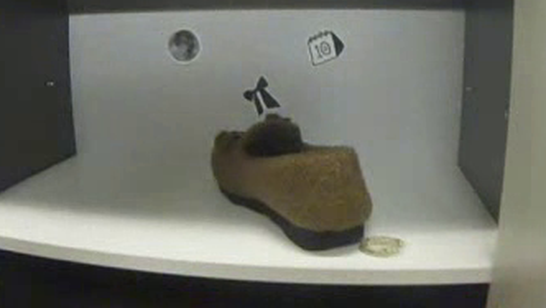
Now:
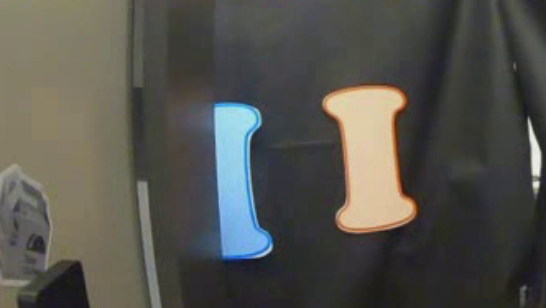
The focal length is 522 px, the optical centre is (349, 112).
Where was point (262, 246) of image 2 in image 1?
hidden
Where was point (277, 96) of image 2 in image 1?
out of view
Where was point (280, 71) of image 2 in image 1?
out of view
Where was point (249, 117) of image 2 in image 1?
out of view
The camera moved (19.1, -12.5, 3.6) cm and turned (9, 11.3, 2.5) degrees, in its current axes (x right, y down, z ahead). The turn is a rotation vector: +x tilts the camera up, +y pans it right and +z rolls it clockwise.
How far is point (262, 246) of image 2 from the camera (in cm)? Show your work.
Same point in image 1: hidden, so can't triangulate
Estimated depth ≈ 84.9 cm
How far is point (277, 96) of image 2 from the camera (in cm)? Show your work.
Same point in image 1: out of view, so can't triangulate
Estimated depth ≈ 92.7 cm
